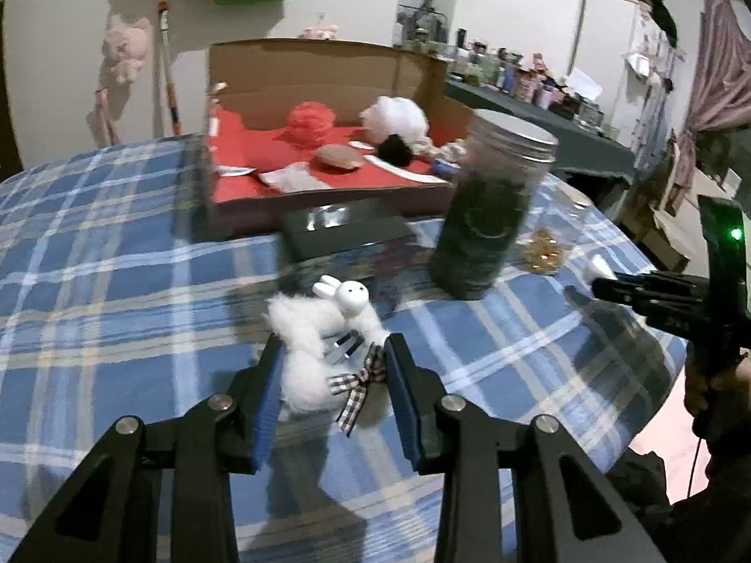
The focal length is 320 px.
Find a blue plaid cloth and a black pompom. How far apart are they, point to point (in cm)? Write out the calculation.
Blue plaid cloth: pixel (108, 309), depth ≈ 17.6 cm
Black pompom: pixel (394, 151), depth ≈ 37.2 cm
Offset in the image plane ≈ 27.9 cm
Depth offset = 37.2 - 17.6 = 19.6 cm
Total distance = sqrt(offset in the image plane^2 + depth offset^2) = sqrt(27.9^2 + 19.6^2) = 34.1 cm
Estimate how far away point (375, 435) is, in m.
0.143
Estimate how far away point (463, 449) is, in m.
0.061
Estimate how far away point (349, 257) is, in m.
0.153
